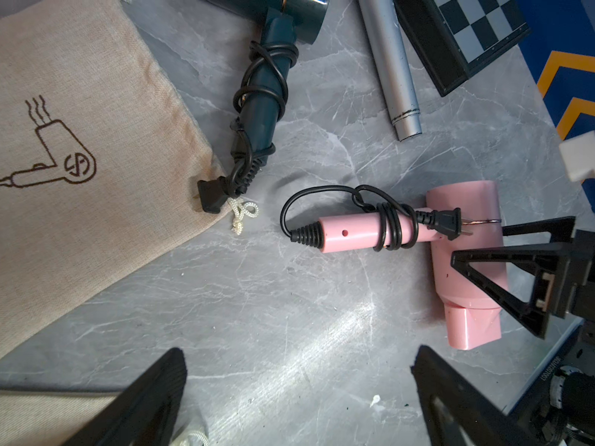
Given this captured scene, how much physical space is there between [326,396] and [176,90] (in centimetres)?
30.5

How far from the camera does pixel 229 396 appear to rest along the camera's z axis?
222 mm

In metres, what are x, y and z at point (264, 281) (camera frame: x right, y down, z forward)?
(-0.032, 0.052, 0.240)

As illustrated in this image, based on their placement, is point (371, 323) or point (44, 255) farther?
point (371, 323)

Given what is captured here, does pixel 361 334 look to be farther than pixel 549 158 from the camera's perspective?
No

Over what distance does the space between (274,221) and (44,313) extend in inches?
7.30

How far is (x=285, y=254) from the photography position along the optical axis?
9.77 inches

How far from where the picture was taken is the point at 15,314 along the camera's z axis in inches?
7.22

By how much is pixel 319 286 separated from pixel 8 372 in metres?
0.243

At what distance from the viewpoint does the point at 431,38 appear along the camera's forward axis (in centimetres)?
30.3

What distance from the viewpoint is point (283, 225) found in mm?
234

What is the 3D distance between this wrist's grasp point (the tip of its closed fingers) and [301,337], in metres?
0.159

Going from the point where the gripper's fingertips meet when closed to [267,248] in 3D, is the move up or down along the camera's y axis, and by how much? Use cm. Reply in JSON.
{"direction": "up", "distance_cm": 2.6}

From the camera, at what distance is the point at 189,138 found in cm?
22.1

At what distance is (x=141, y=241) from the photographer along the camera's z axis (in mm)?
208

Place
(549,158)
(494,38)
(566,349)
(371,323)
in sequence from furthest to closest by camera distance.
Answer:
(549,158) → (566,349) → (494,38) → (371,323)

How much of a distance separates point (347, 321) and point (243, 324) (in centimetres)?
10.7

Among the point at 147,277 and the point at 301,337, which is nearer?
the point at 147,277

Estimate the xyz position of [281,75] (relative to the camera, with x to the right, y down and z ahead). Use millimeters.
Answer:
(-14, -120, 215)

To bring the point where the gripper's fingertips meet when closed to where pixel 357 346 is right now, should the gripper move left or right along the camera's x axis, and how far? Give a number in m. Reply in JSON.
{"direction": "right", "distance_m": 0.061}

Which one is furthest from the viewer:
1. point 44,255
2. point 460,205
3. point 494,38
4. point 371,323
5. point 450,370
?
point 494,38

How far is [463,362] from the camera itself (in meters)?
0.298

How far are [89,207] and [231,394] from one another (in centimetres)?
18.8

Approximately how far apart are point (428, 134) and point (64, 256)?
0.390 metres

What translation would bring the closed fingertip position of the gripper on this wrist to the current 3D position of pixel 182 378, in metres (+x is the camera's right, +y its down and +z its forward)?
(-0.045, 0.005, -0.001)

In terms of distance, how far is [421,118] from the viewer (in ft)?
1.039

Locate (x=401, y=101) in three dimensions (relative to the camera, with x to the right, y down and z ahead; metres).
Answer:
(0.117, -0.128, 0.277)
